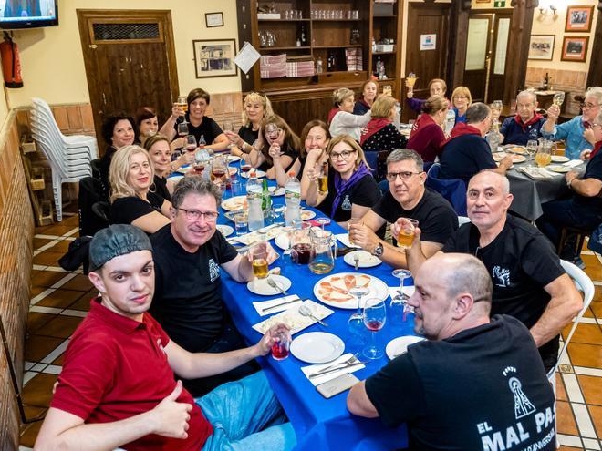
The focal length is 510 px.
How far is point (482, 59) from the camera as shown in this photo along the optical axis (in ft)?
34.2

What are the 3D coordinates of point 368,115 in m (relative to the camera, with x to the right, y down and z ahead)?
(0.74, -1.21, 5.58)

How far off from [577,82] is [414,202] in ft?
26.9

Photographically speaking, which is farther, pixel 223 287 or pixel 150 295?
pixel 223 287

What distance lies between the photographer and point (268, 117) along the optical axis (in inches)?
195

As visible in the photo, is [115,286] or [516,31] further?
[516,31]

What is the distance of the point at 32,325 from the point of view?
152 inches

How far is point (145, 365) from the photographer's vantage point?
1.75 meters

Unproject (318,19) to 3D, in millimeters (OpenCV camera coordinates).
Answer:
(272, -3099, 7701)

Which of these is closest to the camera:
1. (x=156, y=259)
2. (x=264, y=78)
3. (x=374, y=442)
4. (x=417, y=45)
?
(x=374, y=442)

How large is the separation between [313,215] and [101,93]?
4320 millimetres

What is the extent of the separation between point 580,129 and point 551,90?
499 cm

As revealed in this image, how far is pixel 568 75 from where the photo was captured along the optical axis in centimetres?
932

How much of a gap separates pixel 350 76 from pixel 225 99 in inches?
85.6

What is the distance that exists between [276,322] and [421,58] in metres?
8.10

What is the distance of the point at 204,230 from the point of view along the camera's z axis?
7.68 ft

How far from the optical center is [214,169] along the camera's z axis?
400 cm

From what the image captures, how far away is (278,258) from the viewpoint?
2.76 metres

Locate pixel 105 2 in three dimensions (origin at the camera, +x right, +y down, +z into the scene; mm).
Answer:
(-2334, -2675, 6282)

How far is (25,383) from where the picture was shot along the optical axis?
10.6 feet

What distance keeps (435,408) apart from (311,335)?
712 mm

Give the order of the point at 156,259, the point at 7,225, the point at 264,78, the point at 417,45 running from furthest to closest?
the point at 417,45
the point at 264,78
the point at 7,225
the point at 156,259

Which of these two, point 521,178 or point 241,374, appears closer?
point 241,374
